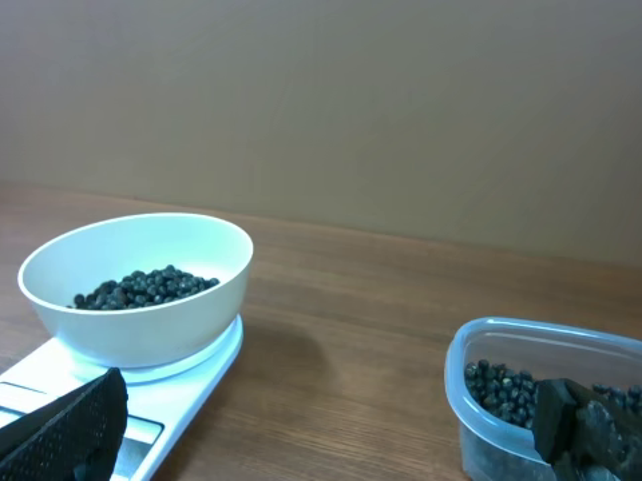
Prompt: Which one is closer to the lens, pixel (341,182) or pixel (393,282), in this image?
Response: Pixel (393,282) sits closer.

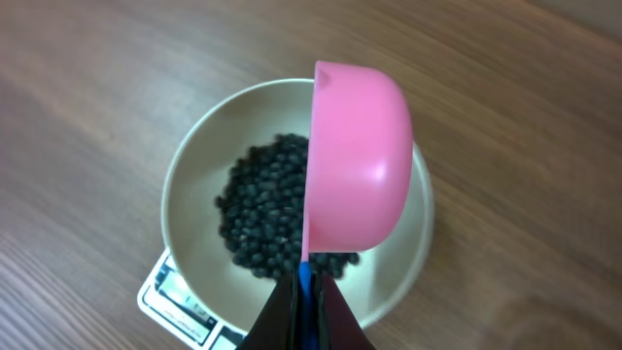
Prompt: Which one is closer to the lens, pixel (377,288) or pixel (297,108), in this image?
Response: Pixel (377,288) sits closer.

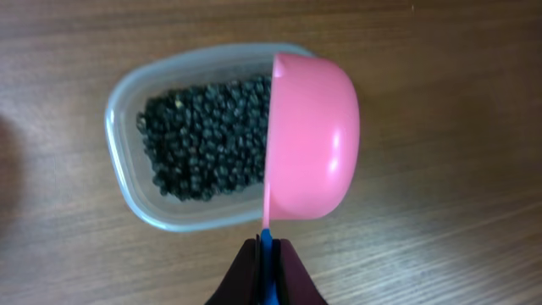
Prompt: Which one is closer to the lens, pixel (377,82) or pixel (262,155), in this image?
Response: Pixel (262,155) sits closer.

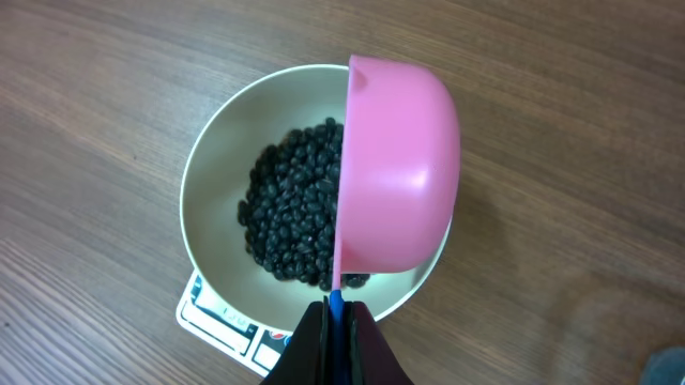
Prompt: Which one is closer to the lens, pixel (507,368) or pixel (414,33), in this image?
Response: Pixel (507,368) sits closer.

